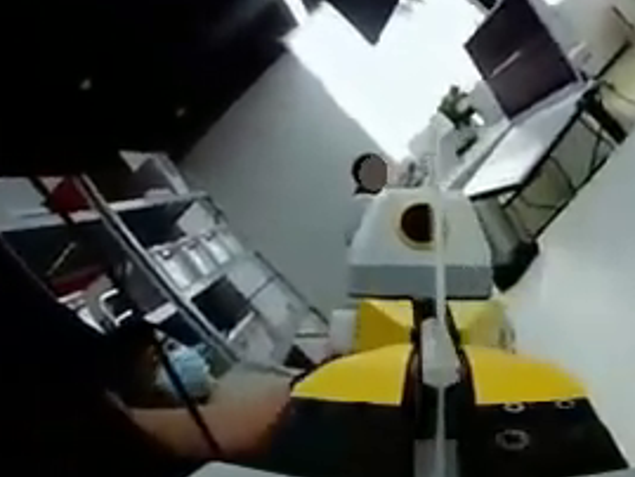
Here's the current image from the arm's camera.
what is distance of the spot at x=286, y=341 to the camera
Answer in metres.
Estimated at 3.082 metres.

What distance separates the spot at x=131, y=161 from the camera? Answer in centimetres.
300.4 centimetres or so.

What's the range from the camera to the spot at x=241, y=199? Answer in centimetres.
The depth is 449.9 centimetres.

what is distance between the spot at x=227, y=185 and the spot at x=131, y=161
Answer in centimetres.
Best guess: 155.2 centimetres.

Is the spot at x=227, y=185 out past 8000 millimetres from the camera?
no

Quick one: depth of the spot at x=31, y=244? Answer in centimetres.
I'd estimate 167.0 centimetres.

